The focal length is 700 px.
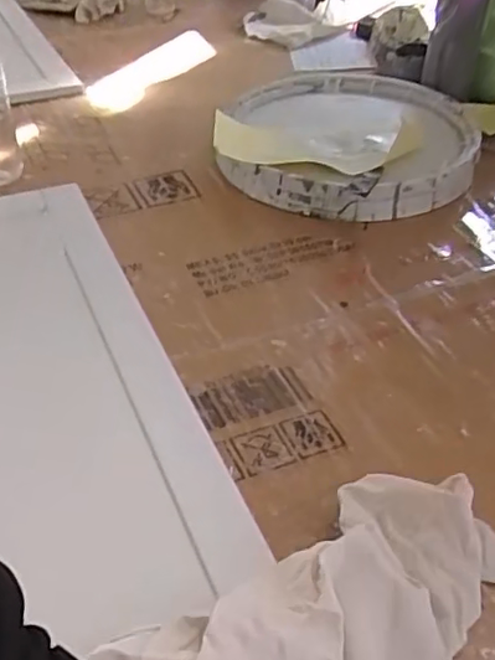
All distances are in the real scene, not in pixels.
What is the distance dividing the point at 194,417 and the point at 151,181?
367 mm

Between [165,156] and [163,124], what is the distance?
0.075 metres

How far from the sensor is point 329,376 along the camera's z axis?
557 millimetres

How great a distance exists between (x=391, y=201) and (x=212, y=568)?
1.450 ft

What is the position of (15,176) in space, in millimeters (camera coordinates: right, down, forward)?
(-265, -174, 805)

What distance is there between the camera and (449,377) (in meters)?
0.550

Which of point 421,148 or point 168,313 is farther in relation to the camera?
point 421,148

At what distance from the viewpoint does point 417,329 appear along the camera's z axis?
59.4cm

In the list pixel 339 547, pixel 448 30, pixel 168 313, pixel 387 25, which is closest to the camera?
pixel 339 547

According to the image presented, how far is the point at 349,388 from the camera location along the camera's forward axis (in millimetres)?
546

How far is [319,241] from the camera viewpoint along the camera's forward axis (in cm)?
69.1

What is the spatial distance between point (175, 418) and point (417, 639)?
0.224 meters

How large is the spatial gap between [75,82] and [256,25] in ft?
1.085

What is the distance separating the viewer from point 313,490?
0.468m

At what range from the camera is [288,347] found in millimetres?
579

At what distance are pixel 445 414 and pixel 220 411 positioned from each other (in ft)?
0.550

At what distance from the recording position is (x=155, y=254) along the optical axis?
0.676 metres

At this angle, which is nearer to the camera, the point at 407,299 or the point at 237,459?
the point at 237,459

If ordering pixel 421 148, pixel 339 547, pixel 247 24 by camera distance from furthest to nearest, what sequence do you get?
pixel 247 24 → pixel 421 148 → pixel 339 547

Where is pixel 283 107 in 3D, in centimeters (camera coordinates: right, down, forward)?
(4.3, -27.0, 87.2)

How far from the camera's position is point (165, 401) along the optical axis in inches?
20.25

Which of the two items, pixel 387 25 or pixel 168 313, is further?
pixel 387 25

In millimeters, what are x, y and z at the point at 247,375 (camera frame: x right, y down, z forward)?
(0, 36, 552)
